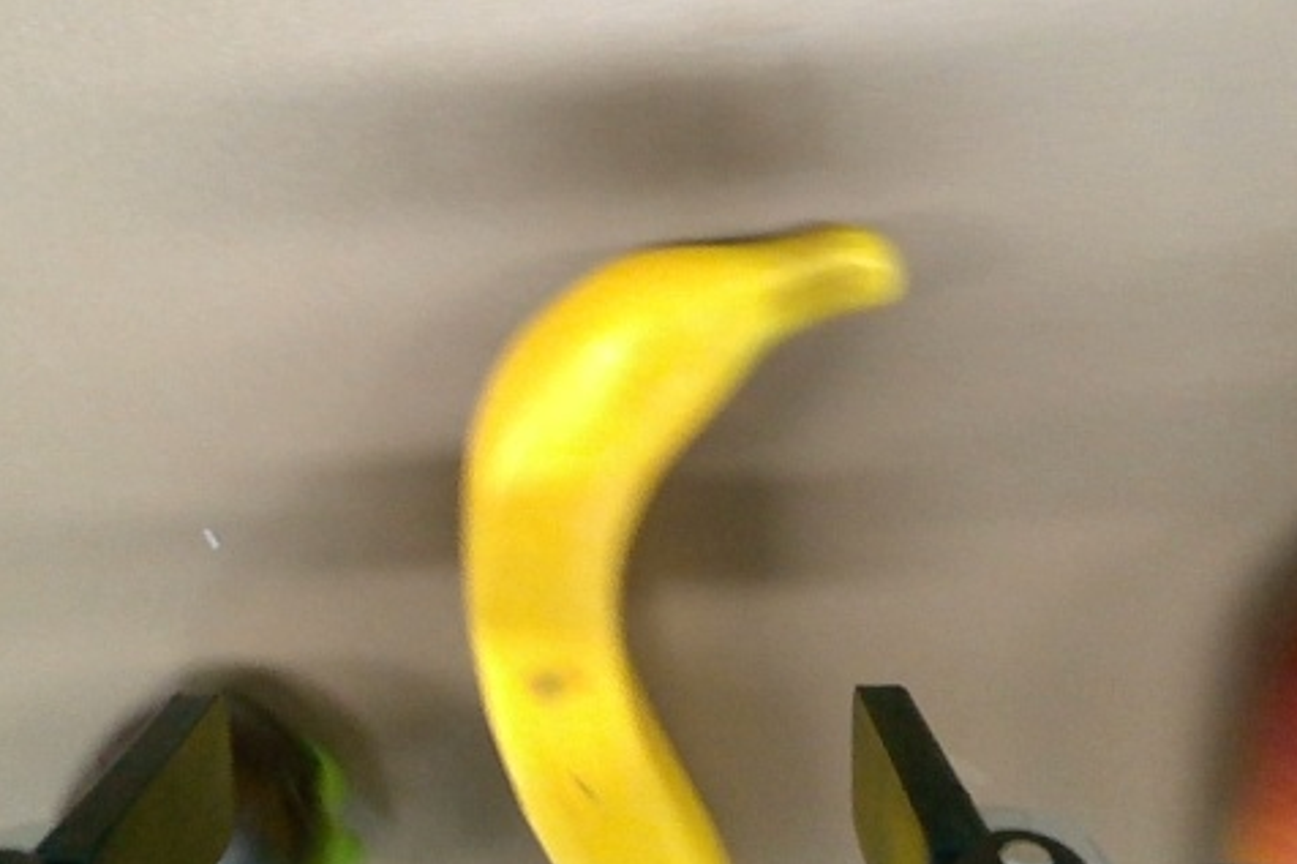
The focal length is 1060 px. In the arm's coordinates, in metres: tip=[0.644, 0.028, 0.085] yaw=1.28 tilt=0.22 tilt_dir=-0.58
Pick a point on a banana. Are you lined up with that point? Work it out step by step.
Banana: at (565, 521)
Where the gripper would land: (577, 551)
Error right in the picture ≈ -0.002 m
Error up in the picture ≈ 0.007 m
Picture right, in the arm's axes = (cos(yaw), sin(yaw)) = (cos(1.28), sin(1.28)) = (0.287, 0.958)
Picture up, in the arm's axes = (-sin(yaw), cos(yaw)) = (-0.958, 0.287)
Move = error right · picture right + error up · picture up = -0.002 · (0.287, 0.958) + 0.007 · (-0.958, 0.287) = (-0.007, 0.000) m
Goal = tip + move = (0.644, 0.028) + (-0.007, 0.000) = (0.637, 0.028) m
Distance to move = √((-0.007)² + 0.000²) = 0.007 m
Lined up (within 0.02 m)? 0.007 < 0.02, so yes
